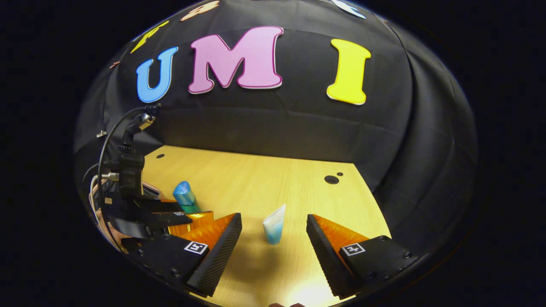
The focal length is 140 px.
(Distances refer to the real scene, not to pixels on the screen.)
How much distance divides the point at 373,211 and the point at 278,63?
0.590 m

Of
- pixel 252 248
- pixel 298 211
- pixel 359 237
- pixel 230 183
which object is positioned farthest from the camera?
pixel 230 183

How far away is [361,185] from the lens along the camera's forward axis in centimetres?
39.9

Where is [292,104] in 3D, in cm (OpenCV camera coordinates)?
(6.1, -20.1, 42.4)

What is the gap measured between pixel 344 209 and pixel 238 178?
0.357 meters

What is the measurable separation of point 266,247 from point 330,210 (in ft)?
0.646

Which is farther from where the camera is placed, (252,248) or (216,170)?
(216,170)

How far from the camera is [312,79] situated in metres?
0.359

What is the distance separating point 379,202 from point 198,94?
1.009 metres

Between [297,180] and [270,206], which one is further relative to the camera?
[297,180]

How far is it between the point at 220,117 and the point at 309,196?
0.457m

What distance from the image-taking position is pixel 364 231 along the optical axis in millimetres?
234

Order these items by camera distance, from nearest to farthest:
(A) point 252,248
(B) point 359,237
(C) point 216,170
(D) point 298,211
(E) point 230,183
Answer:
1. (B) point 359,237
2. (A) point 252,248
3. (D) point 298,211
4. (E) point 230,183
5. (C) point 216,170

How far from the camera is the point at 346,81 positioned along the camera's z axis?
338 mm

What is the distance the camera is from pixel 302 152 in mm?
544

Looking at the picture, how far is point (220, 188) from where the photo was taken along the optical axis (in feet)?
1.332

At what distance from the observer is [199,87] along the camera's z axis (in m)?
0.404

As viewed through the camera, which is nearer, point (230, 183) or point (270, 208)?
point (270, 208)

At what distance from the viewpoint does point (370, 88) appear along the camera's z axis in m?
0.329

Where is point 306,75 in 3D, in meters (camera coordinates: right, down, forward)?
(0.103, -0.295, 0.352)

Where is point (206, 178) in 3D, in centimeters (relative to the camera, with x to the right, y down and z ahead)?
(-24.5, 8.9, 44.5)

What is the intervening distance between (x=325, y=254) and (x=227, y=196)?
0.355m

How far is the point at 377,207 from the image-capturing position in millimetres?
298
